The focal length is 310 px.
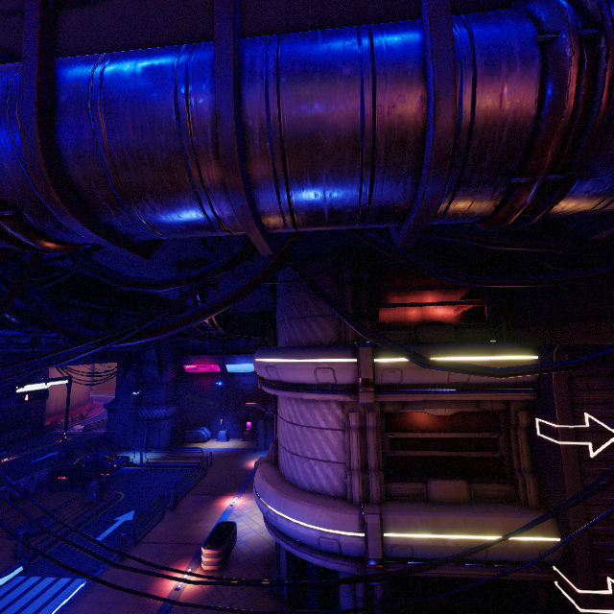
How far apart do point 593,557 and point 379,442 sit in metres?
5.66

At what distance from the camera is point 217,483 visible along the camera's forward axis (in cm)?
2175

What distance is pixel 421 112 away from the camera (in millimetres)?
2277

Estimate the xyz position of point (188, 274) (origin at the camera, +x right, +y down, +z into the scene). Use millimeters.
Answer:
(-1618, -439, 4191)

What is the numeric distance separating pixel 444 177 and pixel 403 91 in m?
0.70

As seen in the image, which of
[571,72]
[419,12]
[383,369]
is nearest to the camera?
[571,72]

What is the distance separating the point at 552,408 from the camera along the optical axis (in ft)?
26.8

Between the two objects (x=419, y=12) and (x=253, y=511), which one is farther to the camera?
(x=253, y=511)

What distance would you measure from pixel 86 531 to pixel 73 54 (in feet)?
72.0

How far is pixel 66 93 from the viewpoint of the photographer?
2.47 metres

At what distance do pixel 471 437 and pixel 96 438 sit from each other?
35587mm

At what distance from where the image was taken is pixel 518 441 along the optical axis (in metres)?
9.09

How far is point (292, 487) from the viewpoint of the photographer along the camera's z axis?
1026 cm

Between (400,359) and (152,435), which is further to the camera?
(152,435)

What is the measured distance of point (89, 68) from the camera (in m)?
2.51

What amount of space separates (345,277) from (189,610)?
13.2m

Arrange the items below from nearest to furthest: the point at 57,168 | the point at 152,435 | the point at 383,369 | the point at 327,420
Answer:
the point at 57,168
the point at 383,369
the point at 327,420
the point at 152,435

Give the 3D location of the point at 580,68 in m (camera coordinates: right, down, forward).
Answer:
(1.93, -1.68, 2.17)

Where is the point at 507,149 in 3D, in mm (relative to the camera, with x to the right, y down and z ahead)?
(1543, -1212, 2357)

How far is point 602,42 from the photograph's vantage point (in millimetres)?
2074

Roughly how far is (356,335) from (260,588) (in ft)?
35.9

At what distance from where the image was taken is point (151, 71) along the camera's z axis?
7.97 ft
